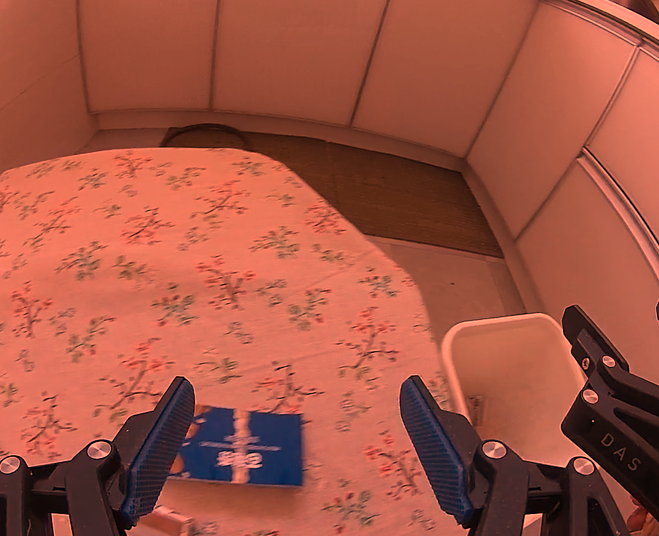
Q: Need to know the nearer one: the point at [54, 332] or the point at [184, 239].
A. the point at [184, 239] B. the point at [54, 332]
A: B. the point at [54, 332]
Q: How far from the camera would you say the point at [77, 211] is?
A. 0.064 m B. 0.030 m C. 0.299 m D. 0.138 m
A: C. 0.299 m
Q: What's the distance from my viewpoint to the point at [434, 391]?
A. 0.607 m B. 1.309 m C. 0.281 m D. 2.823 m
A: C. 0.281 m
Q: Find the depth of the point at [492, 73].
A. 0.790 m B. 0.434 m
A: A. 0.790 m
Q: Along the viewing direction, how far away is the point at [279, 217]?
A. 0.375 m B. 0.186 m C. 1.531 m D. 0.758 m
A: A. 0.375 m
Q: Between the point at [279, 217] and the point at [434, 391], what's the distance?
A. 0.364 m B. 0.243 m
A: B. 0.243 m
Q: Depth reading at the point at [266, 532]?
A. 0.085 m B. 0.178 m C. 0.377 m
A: B. 0.178 m
